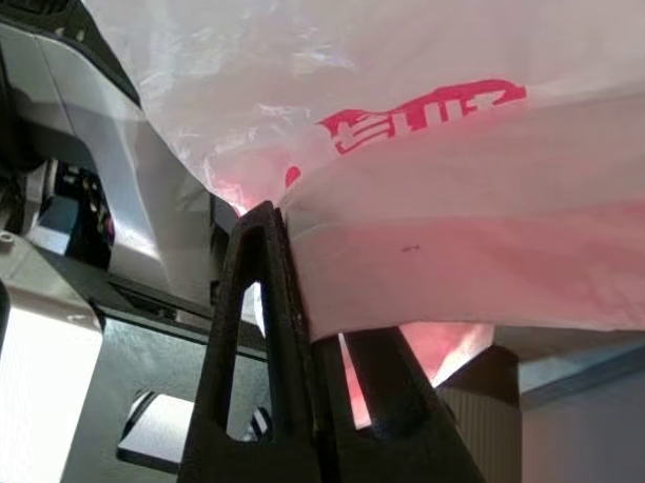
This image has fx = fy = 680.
How far does the camera sit from point x=176, y=215 in inches? Number only.
Answer:
21.2
I'm checking: point x=110, y=161 further than 10 in from the camera?
Answer:
yes
What's the camera depth reading for point x=143, y=200 in inches? Number only.
Answer:
20.4
Distance of point x=74, y=436 relative to point x=161, y=361 in inches? Number only.
Answer:
3.0
distance from point x=143, y=200 to point x=62, y=300 in inches? Number only.
Answer:
7.2
Work out how far point x=161, y=361 is from the camera's viewpoint. I need it in inches. Number only.
Answer:
14.3
How much distance separates the camera from point x=178, y=381 in inches? Number only.
Answer:
14.5
How far is point x=178, y=381 from point x=176, y=215 in inches? Number only.
Answer:
7.9
